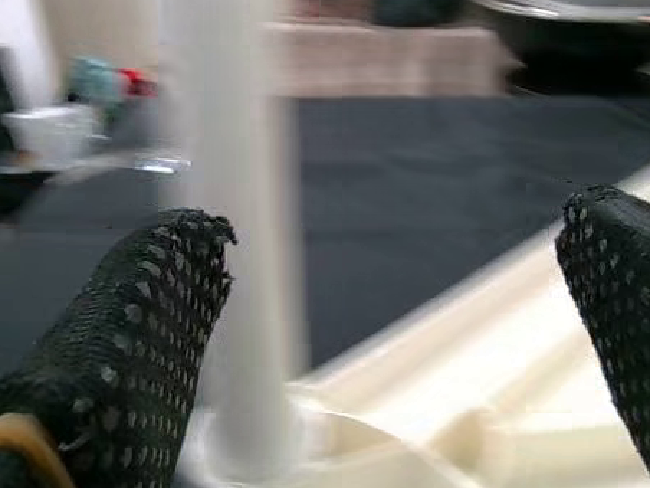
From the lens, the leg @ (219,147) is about 16.3 cm away.
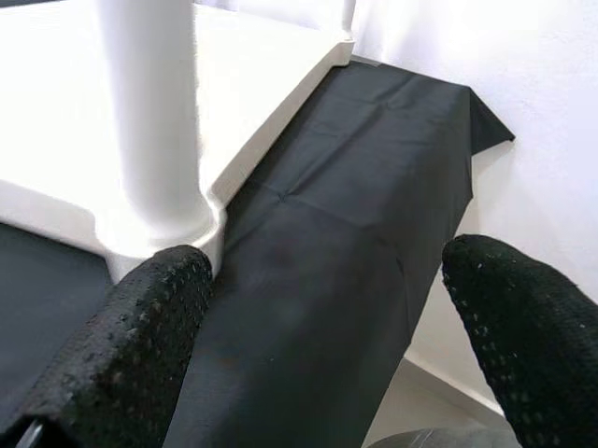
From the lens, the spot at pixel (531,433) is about 6.7 cm away.
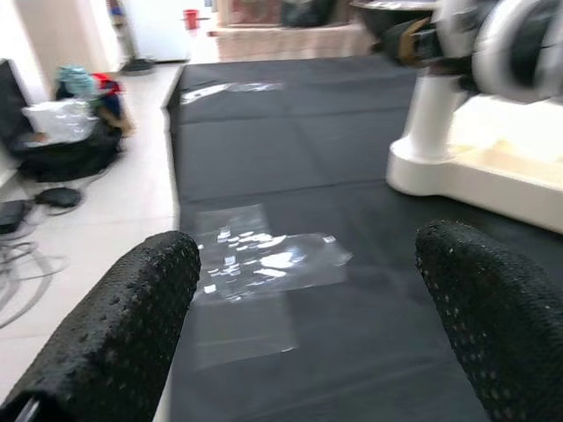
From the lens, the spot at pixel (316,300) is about 22.5 cm away.
